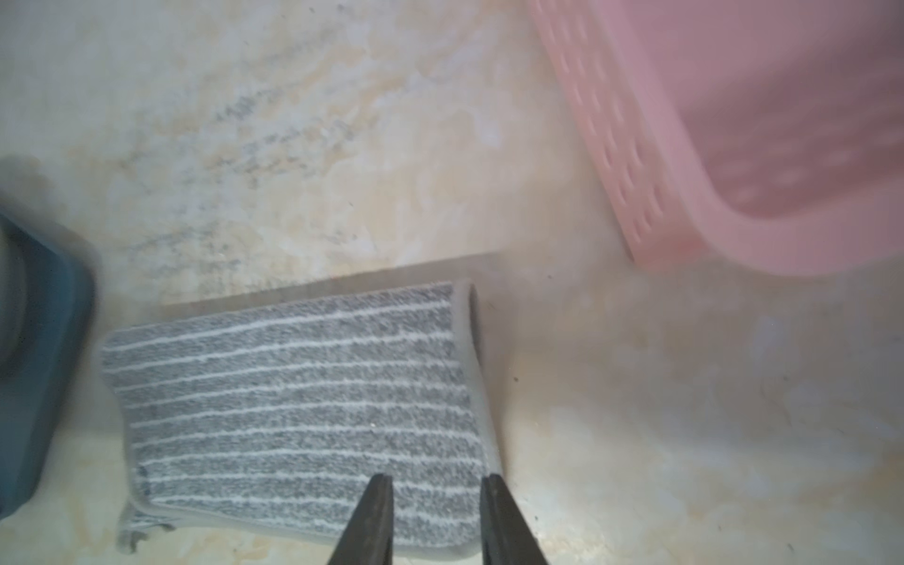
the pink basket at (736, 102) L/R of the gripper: Right.
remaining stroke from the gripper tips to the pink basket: 8cm.
